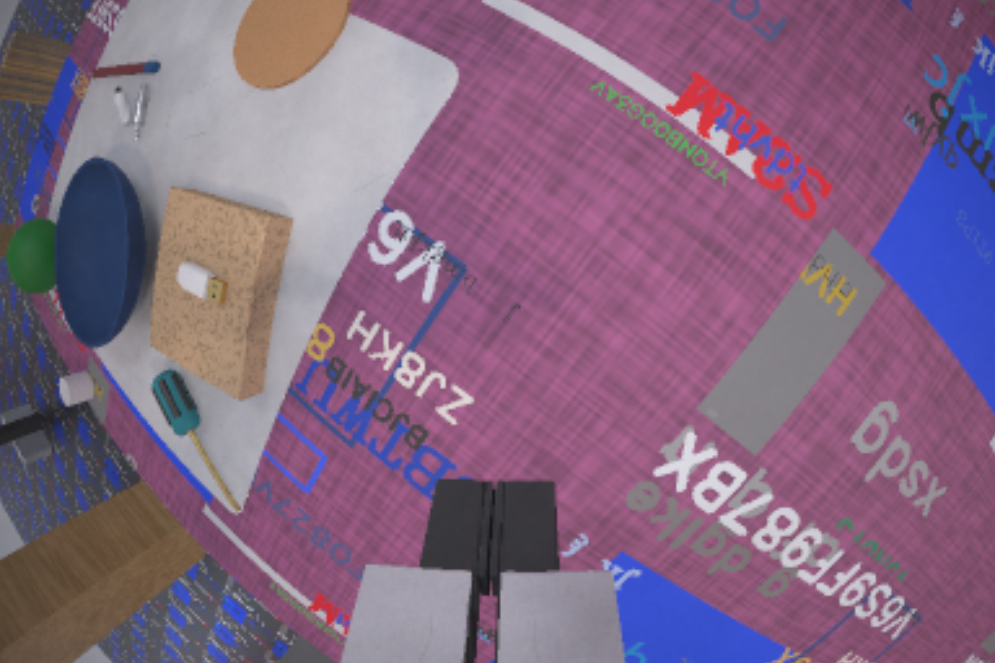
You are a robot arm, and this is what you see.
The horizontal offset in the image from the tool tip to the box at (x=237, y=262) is 14.5 cm left.
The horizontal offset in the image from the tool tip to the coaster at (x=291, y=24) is 12.9 cm left.
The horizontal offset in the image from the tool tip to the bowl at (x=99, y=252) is 33.6 cm left.
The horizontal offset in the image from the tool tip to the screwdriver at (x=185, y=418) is 21.6 cm left.
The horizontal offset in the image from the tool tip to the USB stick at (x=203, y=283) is 16.5 cm left.
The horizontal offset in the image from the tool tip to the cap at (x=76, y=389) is 39.1 cm left.
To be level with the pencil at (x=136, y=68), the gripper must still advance 20.3 cm.
